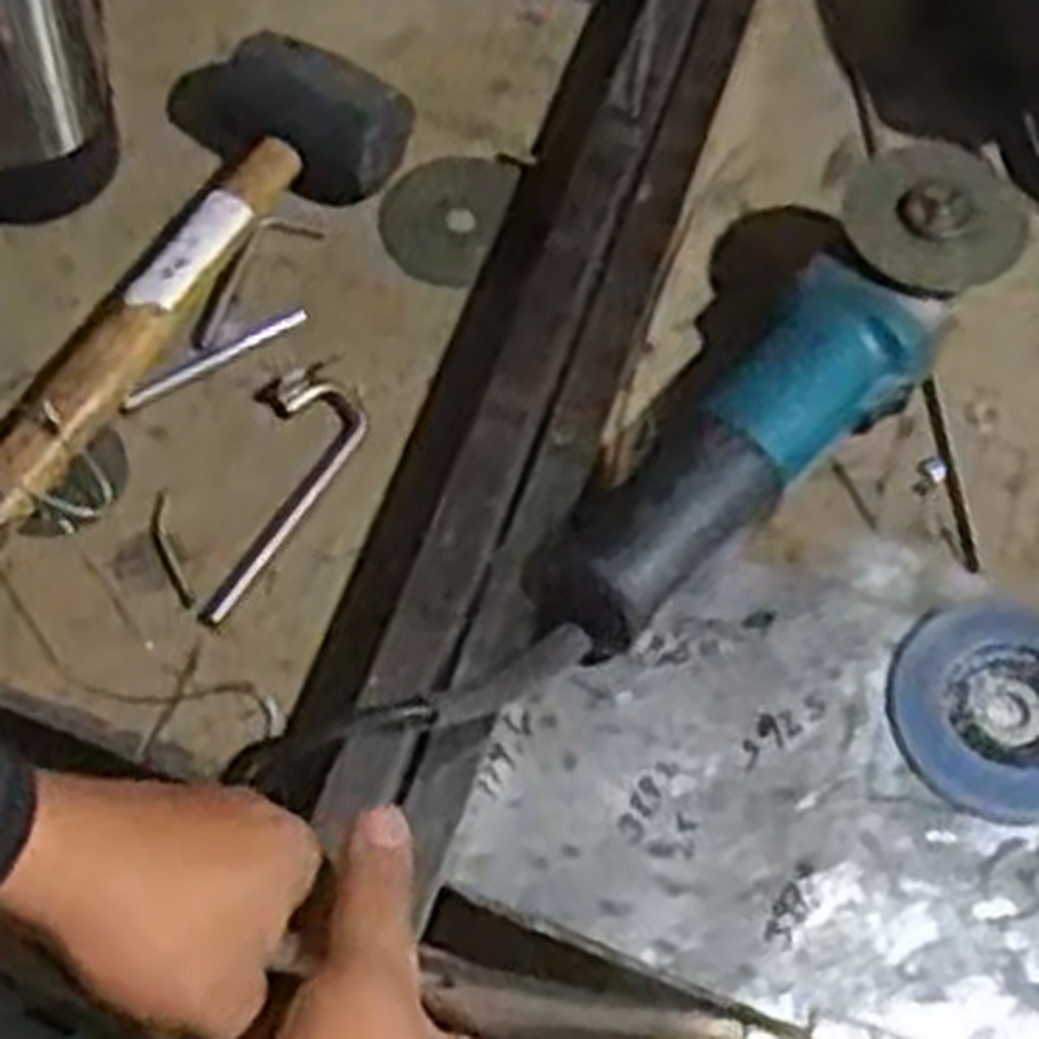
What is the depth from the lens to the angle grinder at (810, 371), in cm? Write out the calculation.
Edge pixels: (989, 163), (589, 652)
Actual span across the view ≈ 28.8 cm
Span in pixels = √((989 - 589)² + (652 - 163)²) = 632 px
Focal length ≈ 1730 px
Depth = focal length · actual span / span in pixels = 1730 · 28.8 / 632 = 78.8 cm
